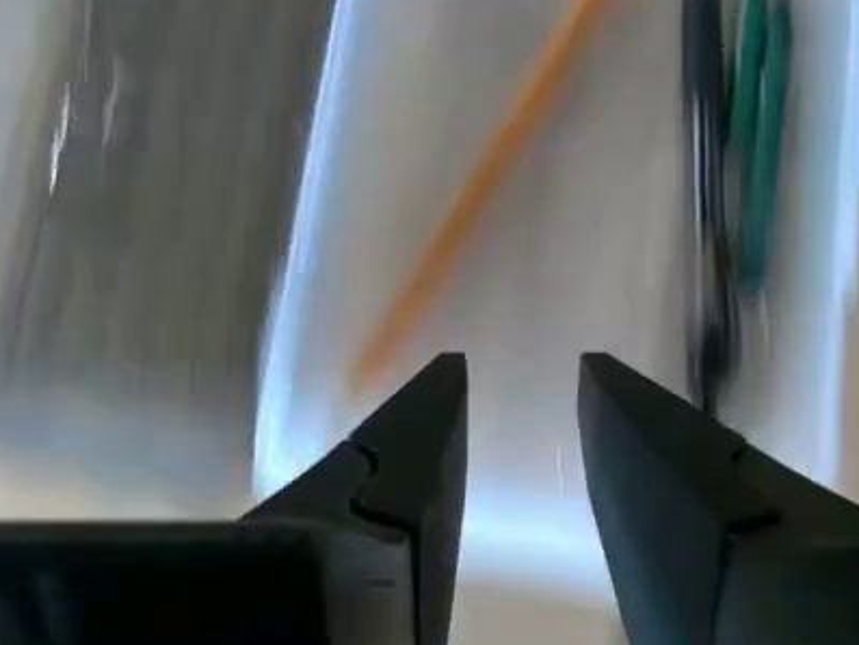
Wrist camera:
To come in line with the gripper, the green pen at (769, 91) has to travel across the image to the left.
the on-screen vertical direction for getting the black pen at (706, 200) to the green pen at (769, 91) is up
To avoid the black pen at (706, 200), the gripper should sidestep left.
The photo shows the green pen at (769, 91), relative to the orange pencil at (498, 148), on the right.
